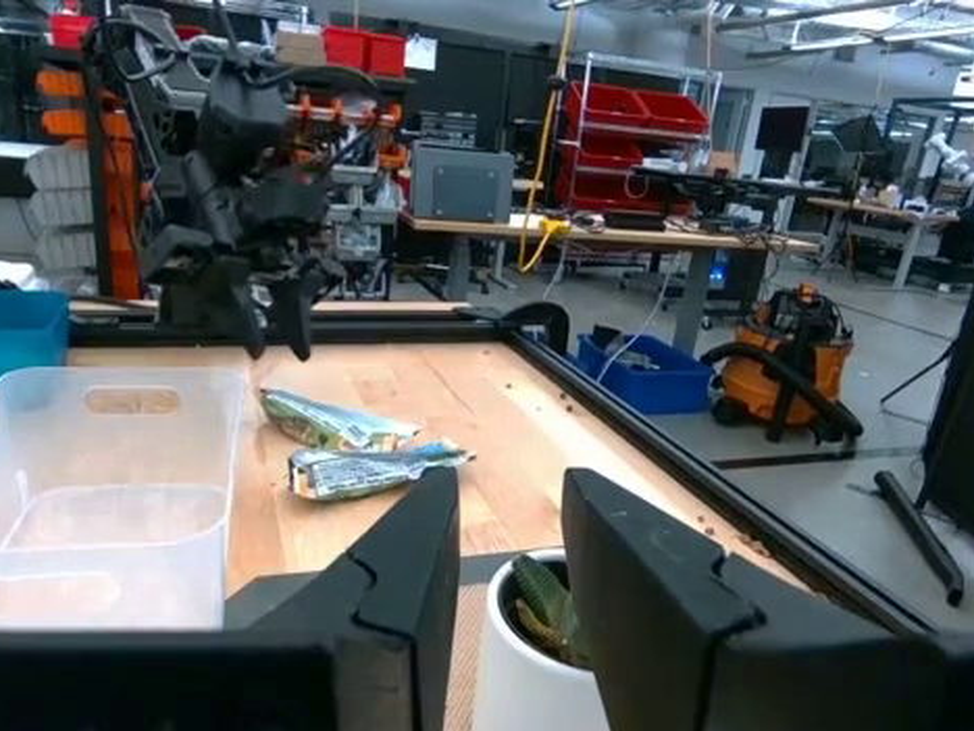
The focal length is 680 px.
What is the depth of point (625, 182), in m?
4.707
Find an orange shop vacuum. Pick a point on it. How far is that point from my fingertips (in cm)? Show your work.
Where the fingertips would meet: pixel (512, 494), depth ≈ 10.9 cm
Orange shop vacuum: pixel (787, 353), depth ≈ 263.3 cm
Forward = object depth - fingertip depth = 263.3 - 10.9 = 252.4 cm
Right of the fingertips ≈ 132.5 cm
Down from the fingertips ≈ -12.1 cm
Straight-line distance = √(forward² + right² + down²) = √(252.4² + 132.5² + (-12.1)²) = 285.3 cm
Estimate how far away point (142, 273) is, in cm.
51.4
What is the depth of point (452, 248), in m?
2.736
